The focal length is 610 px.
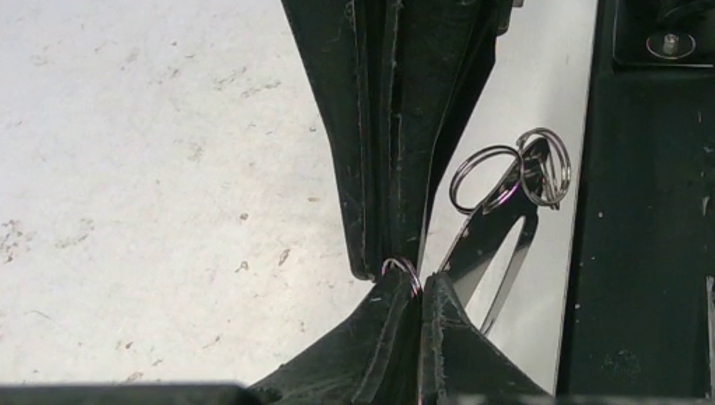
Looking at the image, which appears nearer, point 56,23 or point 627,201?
point 627,201

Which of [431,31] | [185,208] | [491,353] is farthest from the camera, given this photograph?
[185,208]

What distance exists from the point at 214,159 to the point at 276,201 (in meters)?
0.067

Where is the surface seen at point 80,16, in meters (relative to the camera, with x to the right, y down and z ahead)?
(-0.254, -0.172, 0.601)

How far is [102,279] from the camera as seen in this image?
376 mm

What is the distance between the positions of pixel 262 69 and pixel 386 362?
40.9 cm

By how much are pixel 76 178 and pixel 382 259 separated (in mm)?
350

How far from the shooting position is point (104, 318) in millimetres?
356

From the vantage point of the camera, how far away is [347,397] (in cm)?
7.4

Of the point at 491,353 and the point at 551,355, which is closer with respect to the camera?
the point at 491,353

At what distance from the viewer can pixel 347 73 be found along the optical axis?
0.444 feet

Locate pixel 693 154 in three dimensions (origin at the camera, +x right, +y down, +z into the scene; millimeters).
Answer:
(189, -27, 318)

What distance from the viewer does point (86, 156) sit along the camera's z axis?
0.457 meters

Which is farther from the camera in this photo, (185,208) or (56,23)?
(56,23)

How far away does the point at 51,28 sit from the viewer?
1.961 feet

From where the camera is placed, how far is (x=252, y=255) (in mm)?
357

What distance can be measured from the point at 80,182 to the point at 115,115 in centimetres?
6.6

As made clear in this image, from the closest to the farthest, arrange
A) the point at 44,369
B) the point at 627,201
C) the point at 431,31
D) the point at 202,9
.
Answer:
the point at 431,31, the point at 627,201, the point at 44,369, the point at 202,9

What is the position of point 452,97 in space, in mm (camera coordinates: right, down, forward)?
(22, -24, 136)

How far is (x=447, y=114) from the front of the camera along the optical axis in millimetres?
138

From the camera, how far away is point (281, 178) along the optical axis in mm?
392

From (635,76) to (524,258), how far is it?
0.509ft

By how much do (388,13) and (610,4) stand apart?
0.358m
